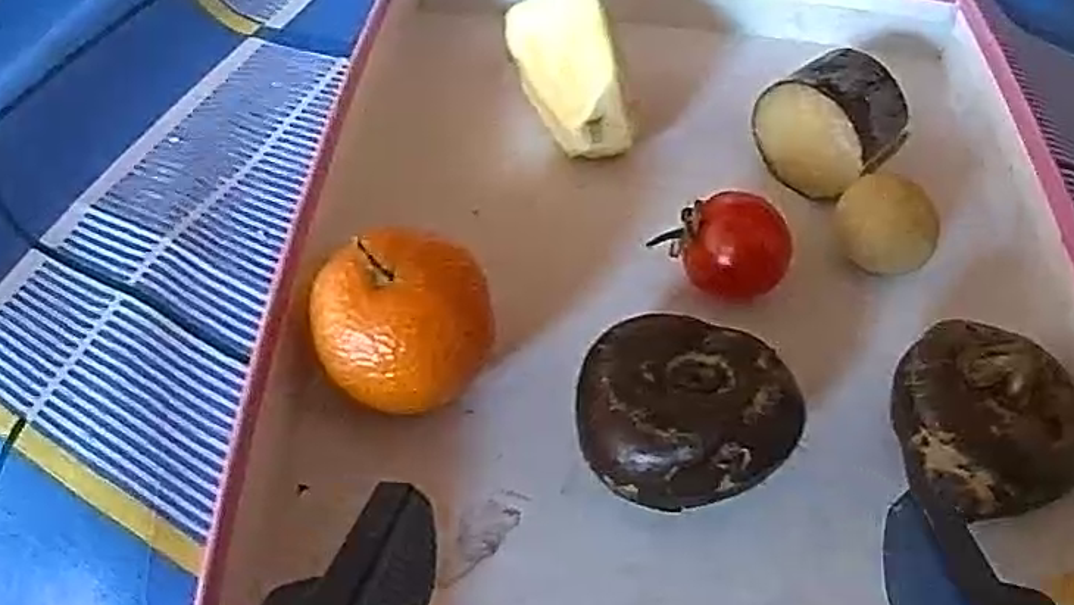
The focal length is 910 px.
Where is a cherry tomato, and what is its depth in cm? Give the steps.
Position in the image: (733, 240)
Edge pixels: (691, 204), (773, 286)
Size in the image = √((773 − 691)² + (286 − 204)²) = 116 px
True size ≈ 2.7 cm
Distance from the camera = focal length × true size / size in the image = 910 × 2.7 / 116 = 21.2 cm
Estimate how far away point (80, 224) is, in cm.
21.5
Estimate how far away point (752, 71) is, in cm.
28.4
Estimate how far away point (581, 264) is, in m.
0.22
